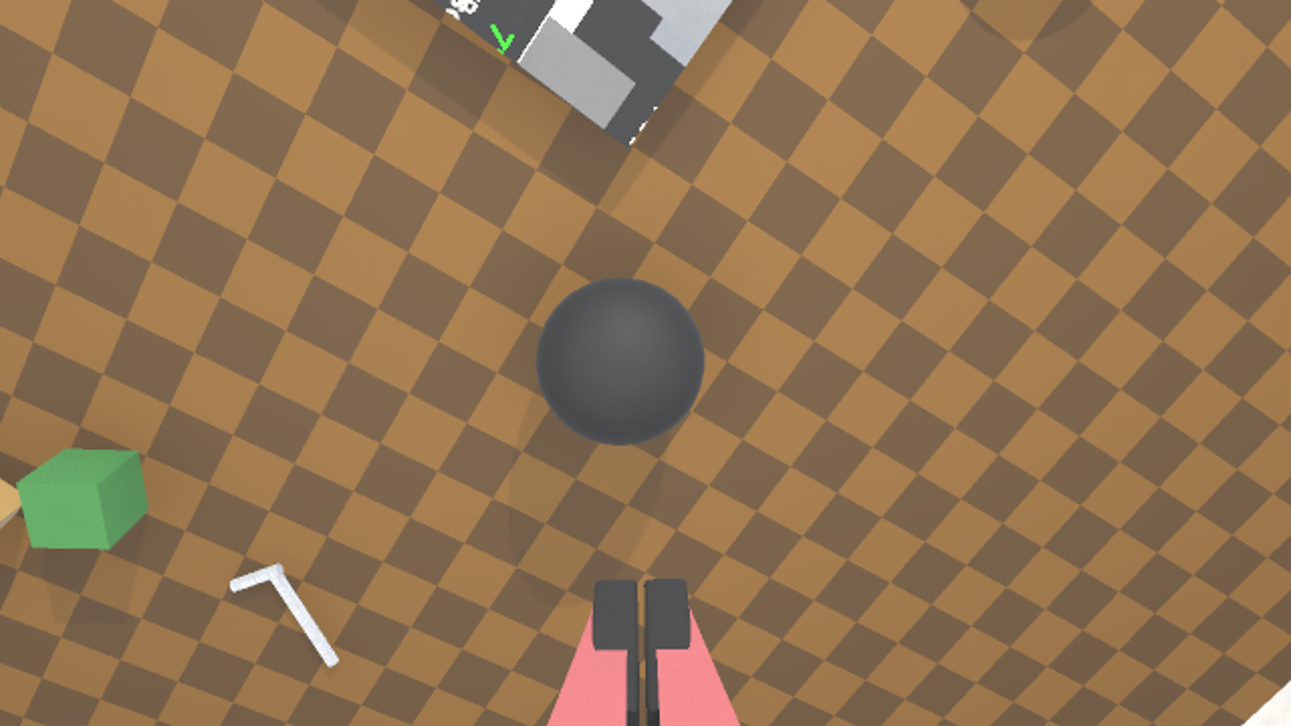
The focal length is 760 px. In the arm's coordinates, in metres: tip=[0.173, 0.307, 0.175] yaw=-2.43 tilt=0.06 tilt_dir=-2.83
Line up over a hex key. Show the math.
Hex key: at (293, 606)
Going straight down, the gripper lands at: (617, 378)
Gap right in the picture ≈ -0.133 m
Gap up in the picture ≈ -0.115 m
Picture right, in the arm's axes = (cos(yaw), sin(yaw)) = (cos(-2.43), sin(-2.43)) = (-0.757, -0.653)
Picture up, in the arm's axes = (-sin(yaw), cos(yaw)) = (0.653, -0.757)
Move = gap right × picture right + gap up × picture up = -0.133 × (-0.757, -0.653) + (-0.115) × (0.653, -0.757) = (0.026, 0.174) m
Goal = tip + move = (0.173, 0.307) + (0.026, 0.174) = (0.199, 0.481) m
Length of the move = √(0.026² + 0.174²) = 0.176 m
Lined up before moving (within 0.02 m)? 0.176 ≥ 0.02, so no
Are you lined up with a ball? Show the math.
Ball: at (620, 361)
Going straight down, the gripper lands at: (617, 378)
Gap right in the picture ≈ 0.001 m
Gap up in the picture ≈ 0.004 m
Picture right, in the arm's axes = (cos(yaw), sin(yaw)) = (cos(-2.43), sin(-2.43)) = (-0.757, -0.653)
Picture up, in the arm's axes = (-sin(yaw), cos(yaw)) = (0.653, -0.757)
Move = gap right × picture right + gap up × picture up = 0.001 × (-0.757, -0.653) + 0.004 × (0.653, -0.757) = (0.002, -0.004) m
Goal = tip + move = (0.173, 0.307) + (0.002, -0.004) = (0.175, 0.303) m
Length of the move = √(0.002² + (-0.004)²) = 0.004 m
Lined up (within 0.02 m)? 0.004 < 0.02, so yes
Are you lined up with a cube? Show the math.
Cube: at (83, 499)
Going straight down, the gripper lands at: (617, 378)
Gap right in the picture ≈ -0.185 m
Gap up in the picture ≈ -0.049 m
Picture right, in the arm's axes = (cos(yaw), sin(yaw)) = (cos(-2.43), sin(-2.43)) = (-0.757, -0.653)
Picture up, in the arm's axes = (-sin(yaw), cos(yaw)) = (0.653, -0.757)
Move = gap right × picture right + gap up × picture up = -0.185 × (-0.757, -0.653) + (-0.049) × (0.653, -0.757) = (0.108, 0.158) m
Goal = tip + move = (0.173, 0.307) + (0.108, 0.158) = (0.281, 0.465) m
Length of the move = √(0.108² + 0.158²) = 0.191 m
Lined up (within 0.02 m)? 0.191 ≥ 0.02, so no
